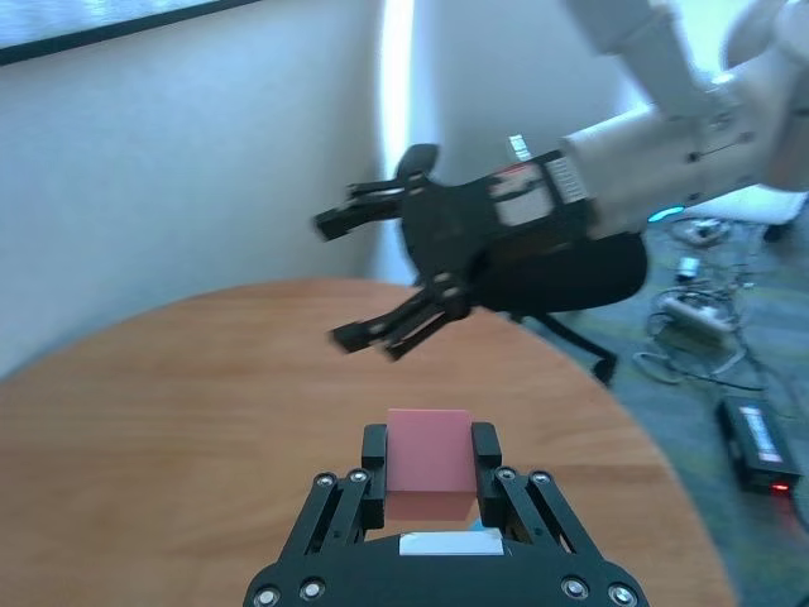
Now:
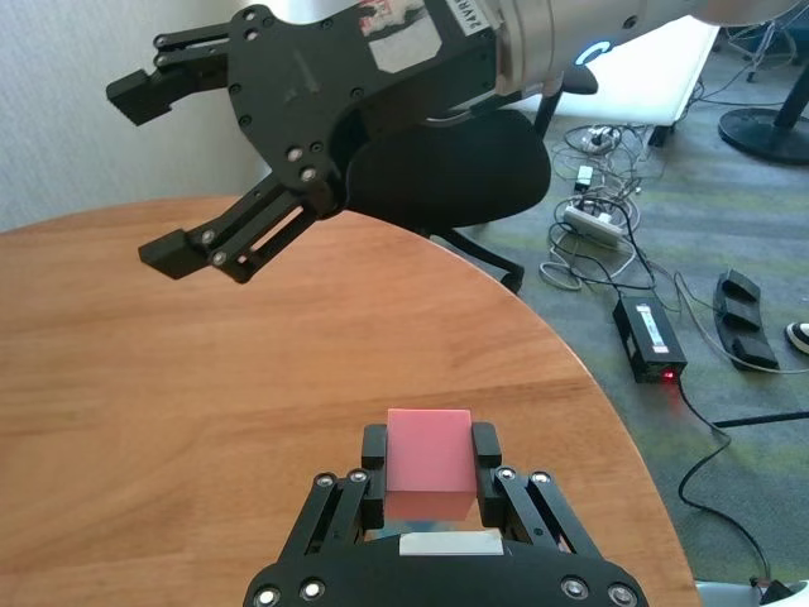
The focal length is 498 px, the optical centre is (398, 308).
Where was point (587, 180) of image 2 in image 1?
[690, 271]
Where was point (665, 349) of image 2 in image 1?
[775, 458]
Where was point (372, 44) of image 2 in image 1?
[499, 204]
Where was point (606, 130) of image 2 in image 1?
[713, 223]
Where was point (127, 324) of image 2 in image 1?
[278, 378]
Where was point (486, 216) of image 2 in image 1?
[581, 305]
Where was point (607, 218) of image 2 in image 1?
[711, 312]
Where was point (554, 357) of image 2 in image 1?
[634, 444]
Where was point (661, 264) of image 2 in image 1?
[773, 366]
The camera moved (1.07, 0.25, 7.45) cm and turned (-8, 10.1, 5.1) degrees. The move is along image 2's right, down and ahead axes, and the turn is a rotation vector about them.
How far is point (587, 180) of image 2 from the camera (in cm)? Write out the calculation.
In image 1: (690, 271)
Lens distortion: small
Without the rotation = (690, 271) rotated by (8, -10.1, -5.1) degrees = (580, 185)
Shift in x = 580 − 587 = -7 px, too small to triangulate
Depth ≈ 177.1 cm
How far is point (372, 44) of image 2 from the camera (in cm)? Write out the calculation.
In image 1: (499, 204)
Lens distortion: small
Without the rotation = (499, 204) rotated by (8, -10.1, -5.1) degrees = (399, 126)
Shift in y = 126 − 44 = 82 px
Pixels from centre = 126 − 308 = -182 px
Depth = (focal length × move down − pixels from centre × move ahead) ÷ shift = (498 × 0.25 − (-182) × 7.45) ÷ 82 = (124.5 − (-1355.9)) ÷ 82 = 1480.4 ÷ 82 = 18.1 cm
